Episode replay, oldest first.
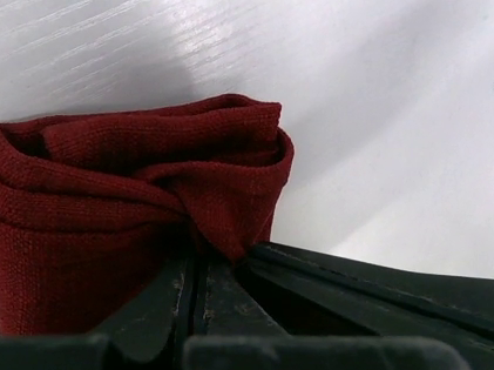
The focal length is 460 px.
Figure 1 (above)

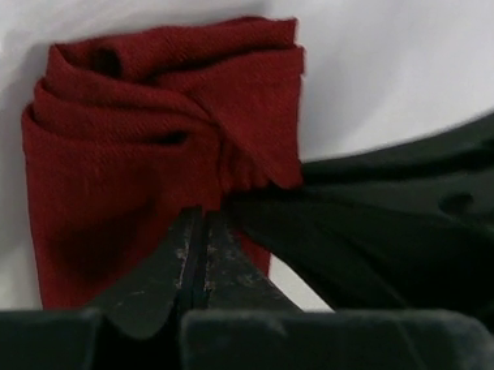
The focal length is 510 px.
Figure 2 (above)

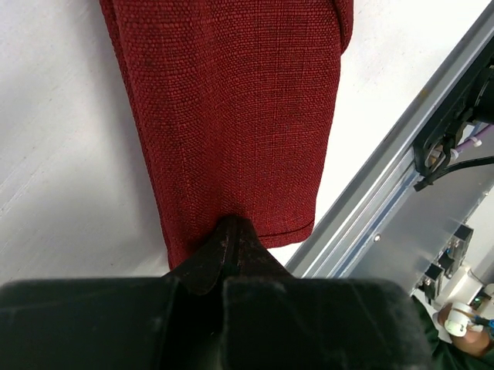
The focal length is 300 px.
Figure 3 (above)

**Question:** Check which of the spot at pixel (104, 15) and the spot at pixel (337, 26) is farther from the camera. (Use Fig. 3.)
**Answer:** the spot at pixel (337, 26)

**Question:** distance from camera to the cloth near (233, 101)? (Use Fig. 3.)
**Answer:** ~11.4 cm

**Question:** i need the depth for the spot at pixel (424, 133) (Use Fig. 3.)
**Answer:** ~27.1 cm

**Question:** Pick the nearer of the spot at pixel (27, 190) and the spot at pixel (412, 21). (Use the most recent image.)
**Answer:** the spot at pixel (27, 190)

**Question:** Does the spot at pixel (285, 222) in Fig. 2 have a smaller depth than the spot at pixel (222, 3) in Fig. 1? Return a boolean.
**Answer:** false

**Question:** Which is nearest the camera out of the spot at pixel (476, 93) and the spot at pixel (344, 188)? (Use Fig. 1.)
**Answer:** the spot at pixel (344, 188)

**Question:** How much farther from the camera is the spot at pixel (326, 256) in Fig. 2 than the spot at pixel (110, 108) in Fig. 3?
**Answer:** 7.1 cm

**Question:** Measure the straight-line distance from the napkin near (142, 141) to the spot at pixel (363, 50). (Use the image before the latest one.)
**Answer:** ~12.2 cm

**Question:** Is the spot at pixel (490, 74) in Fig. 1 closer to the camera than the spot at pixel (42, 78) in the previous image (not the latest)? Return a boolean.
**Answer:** false

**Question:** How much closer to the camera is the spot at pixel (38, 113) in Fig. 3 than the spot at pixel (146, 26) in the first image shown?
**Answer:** 4.3 cm

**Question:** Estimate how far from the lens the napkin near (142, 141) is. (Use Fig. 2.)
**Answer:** ~13.7 cm

